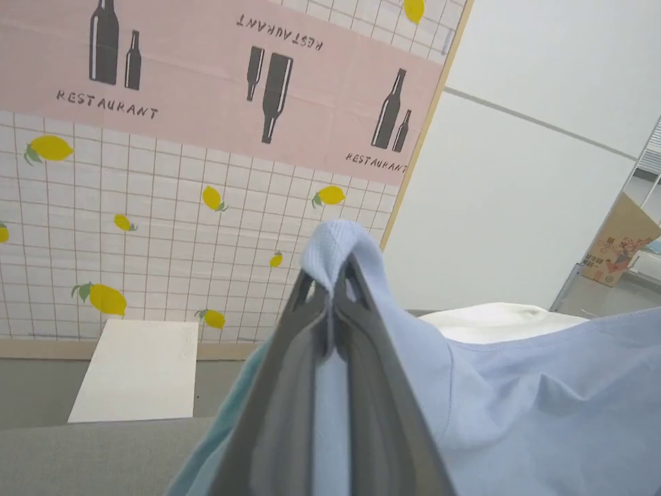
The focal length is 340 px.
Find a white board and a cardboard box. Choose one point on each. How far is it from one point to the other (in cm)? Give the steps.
White board: at (139, 372), depth ~ 69.3 cm
Cardboard box: at (620, 242), depth ~ 204.6 cm
Offset in the image plane ~ 227.0 cm
Depth offset = 204.6 - 69.3 = 135.3 cm
Straight-line distance = sqrt(offset in the image plane**2 + depth offset**2) = sqrt(227.0**2 + 135.3**2) = 264.3 cm
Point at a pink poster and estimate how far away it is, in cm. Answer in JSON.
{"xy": [152, 90], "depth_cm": 61.3}
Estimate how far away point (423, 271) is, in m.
1.238
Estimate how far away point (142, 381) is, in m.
0.675
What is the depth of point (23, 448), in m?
0.348
